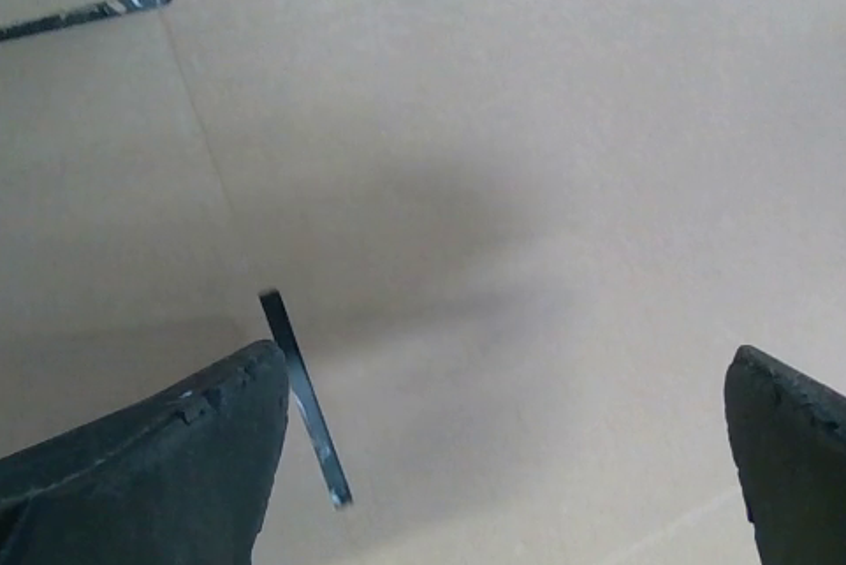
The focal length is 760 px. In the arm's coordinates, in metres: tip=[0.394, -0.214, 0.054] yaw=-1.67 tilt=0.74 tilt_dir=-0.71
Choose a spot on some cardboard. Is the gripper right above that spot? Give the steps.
Cardboard: at (537, 66)
Going straight down, the gripper lands at: (431, 301)
Offset right in the picture ≈ 0.027 m
Offset up in the picture ≈ 0.054 m
Picture right, in the arm's axes = (cos(yaw), sin(yaw)) = (cos(-1.67), sin(-1.67)) = (-0.099, -0.995)
Picture up, in the arm's axes = (-sin(yaw), cos(yaw)) = (0.995, -0.099)
Move = offset right × picture right + offset up × picture up = 0.027 × (-0.099, -0.995) + 0.054 × (0.995, -0.099) = (0.051, -0.032) m
New position = tip + move = (0.394, -0.214) + (0.051, -0.032) = (0.445, -0.246) m
Distance to move = √(0.051² + (-0.032)²) = 0.060 m
Lined up (within 0.02 m)? 0.060 ≥ 0.02, so no
